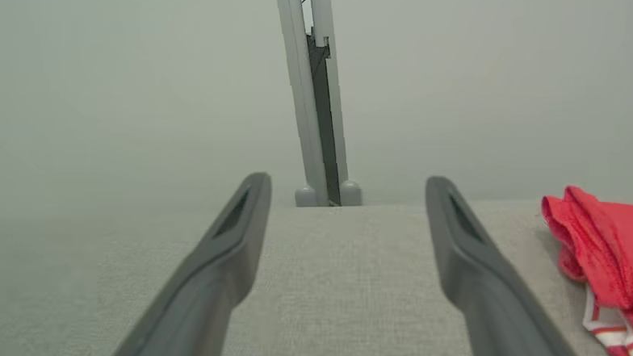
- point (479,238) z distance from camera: 3 in
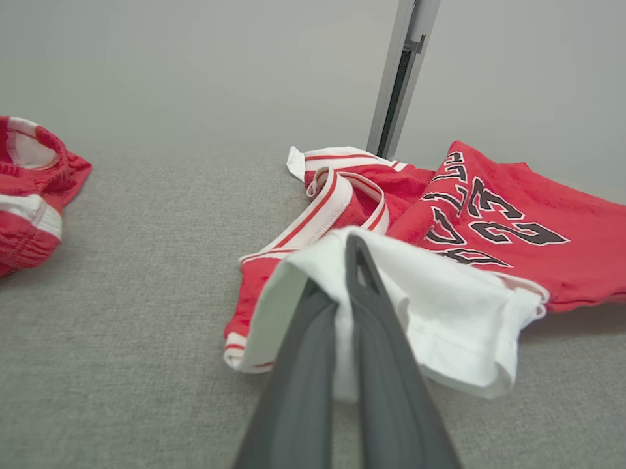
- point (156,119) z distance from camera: 26 in
